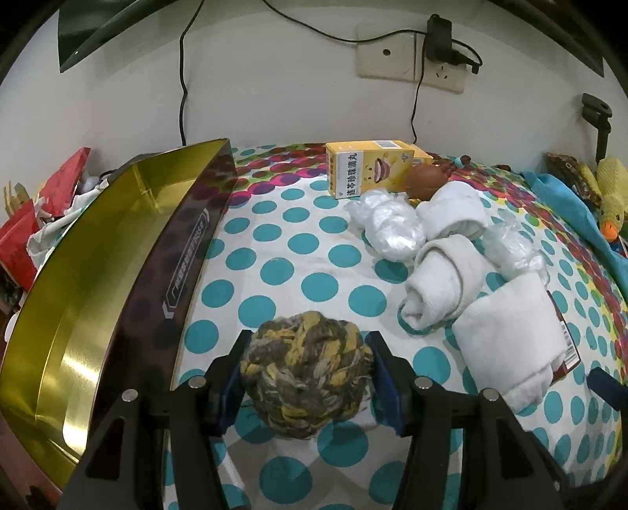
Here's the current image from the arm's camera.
From the camera, how far is the point at (196, 104)? Measure in cm.

30.4 cm

Is distance camera to the point at (406, 196) smaller than 30 cm?

Yes

Depth estimate for the point at (406, 249), please. Measure in cm.

14.2 cm

I'd like the distance from the camera to the point at (390, 235). Measure in cm.

14.6 cm

In terms of depth, which comes first from the camera: the point at (201, 381) or the point at (260, 221)?

The point at (201, 381)

